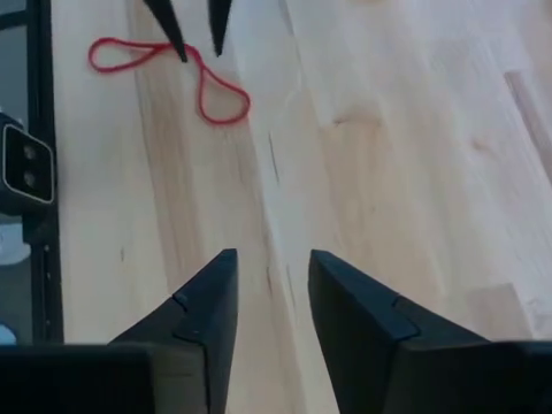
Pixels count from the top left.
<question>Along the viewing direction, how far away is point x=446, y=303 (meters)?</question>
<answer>0.230 m.</answer>
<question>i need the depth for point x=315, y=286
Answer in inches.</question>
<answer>4.0 in.</answer>
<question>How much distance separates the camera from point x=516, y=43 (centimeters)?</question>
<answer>27.5 cm.</answer>
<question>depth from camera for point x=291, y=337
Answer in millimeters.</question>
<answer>225 mm.</answer>
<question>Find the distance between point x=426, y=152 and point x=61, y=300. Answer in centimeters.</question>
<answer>25.5 cm.</answer>
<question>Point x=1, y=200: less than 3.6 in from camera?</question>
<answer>No.</answer>
